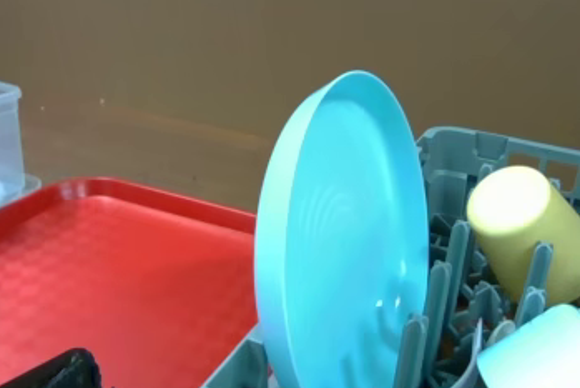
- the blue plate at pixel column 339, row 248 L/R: left
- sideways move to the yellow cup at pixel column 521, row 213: right 3.9in
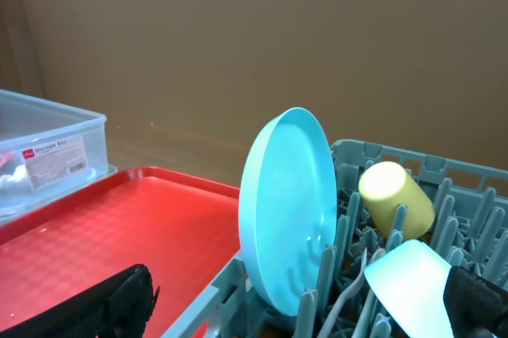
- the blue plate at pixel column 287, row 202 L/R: left
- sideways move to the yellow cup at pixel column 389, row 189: right 3.9in
